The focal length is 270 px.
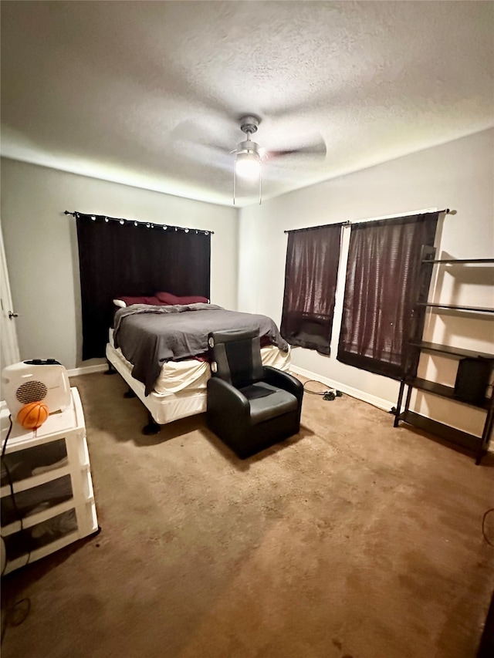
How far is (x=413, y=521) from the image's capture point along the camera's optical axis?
1.57 meters

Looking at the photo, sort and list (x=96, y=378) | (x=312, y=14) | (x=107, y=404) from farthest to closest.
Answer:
(x=96, y=378)
(x=107, y=404)
(x=312, y=14)

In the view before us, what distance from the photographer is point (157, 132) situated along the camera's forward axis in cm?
219

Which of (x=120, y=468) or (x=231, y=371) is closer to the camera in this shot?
(x=120, y=468)

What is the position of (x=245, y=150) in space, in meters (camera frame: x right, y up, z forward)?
(-0.01, 1.37, 2.05)

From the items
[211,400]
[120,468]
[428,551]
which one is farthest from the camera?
[211,400]

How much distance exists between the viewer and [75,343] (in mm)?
3479

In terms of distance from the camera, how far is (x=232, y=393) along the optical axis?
80.0 inches

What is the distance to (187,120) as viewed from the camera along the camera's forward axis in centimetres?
200

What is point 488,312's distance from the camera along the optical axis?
210 cm

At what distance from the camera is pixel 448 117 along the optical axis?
193 centimetres

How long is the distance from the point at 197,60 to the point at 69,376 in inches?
137

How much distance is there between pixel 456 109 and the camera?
183 cm

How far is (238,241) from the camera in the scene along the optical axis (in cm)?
471

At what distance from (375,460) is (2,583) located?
2277mm

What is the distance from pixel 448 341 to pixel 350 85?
211 cm

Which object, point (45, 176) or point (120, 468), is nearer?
point (120, 468)

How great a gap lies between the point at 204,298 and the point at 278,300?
115 cm

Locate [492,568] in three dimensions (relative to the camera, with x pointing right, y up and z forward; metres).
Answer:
(1.22, -1.19, 1.33)

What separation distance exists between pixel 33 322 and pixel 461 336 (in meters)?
4.48

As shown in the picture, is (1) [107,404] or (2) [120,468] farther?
(1) [107,404]

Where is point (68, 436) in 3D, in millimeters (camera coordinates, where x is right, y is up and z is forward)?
(-848, -513, 1266)

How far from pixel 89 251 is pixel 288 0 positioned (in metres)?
3.12
